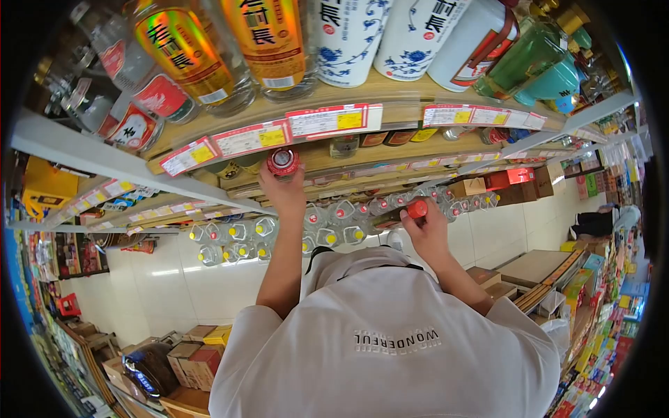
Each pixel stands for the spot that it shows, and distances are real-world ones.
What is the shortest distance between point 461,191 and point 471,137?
32.04 inches

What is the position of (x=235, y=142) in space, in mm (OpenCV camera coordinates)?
(-118, -83, 232)

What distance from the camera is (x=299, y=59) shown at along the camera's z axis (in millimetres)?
151

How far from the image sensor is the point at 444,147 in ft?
1.795

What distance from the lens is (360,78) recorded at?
8.49 inches

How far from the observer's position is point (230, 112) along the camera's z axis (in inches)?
8.59

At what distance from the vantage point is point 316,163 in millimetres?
533

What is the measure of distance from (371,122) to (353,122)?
0.025m

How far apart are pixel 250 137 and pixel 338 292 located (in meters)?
0.276

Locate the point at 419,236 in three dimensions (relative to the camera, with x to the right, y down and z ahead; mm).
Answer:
(155, 46, 363)

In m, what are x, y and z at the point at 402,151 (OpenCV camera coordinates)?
(0.186, -0.158, 0.536)

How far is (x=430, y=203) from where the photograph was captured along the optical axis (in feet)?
1.190

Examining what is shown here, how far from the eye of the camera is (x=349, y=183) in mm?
822

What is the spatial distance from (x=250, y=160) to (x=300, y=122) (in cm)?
23.7

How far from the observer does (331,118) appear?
232 mm

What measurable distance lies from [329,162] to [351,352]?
1.420ft

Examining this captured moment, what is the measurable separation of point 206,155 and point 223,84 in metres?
0.106

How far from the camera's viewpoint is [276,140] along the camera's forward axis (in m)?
0.244
